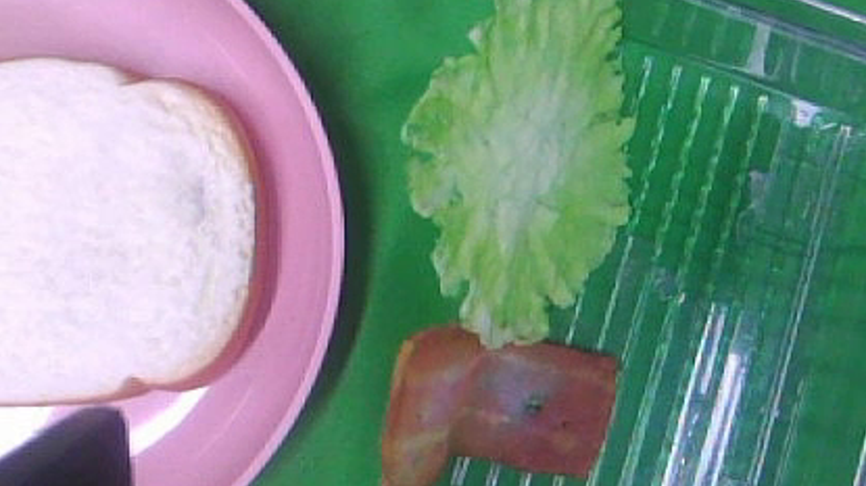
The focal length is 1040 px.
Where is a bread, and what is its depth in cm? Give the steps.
Location: (61, 205)
Edges: (60, 61), (60, 401)
Apparent span = 401 - 61 = 340 px
True span ≈ 9.8 cm
Depth = focal length × true span / apparent span = 1040 × 9.8 / 340 = 30.0 cm
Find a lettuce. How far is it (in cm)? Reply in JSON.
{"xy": [516, 132], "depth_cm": 29.3}
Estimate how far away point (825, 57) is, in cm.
35.3
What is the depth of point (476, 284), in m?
0.28
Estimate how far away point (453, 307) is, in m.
0.34
